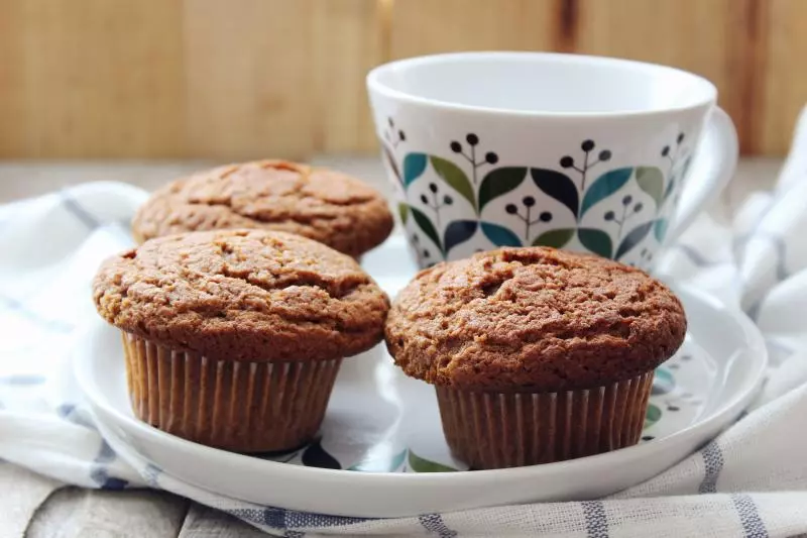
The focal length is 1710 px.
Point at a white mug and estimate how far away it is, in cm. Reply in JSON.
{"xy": [549, 152], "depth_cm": 50.2}
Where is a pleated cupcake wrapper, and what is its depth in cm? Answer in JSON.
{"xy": [228, 397], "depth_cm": 45.5}
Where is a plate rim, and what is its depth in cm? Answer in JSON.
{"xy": [446, 475], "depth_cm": 41.9}
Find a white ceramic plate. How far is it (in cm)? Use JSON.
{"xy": [409, 428], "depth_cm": 47.8}
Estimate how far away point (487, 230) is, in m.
0.524
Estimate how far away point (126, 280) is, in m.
0.453
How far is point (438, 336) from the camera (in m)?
0.437
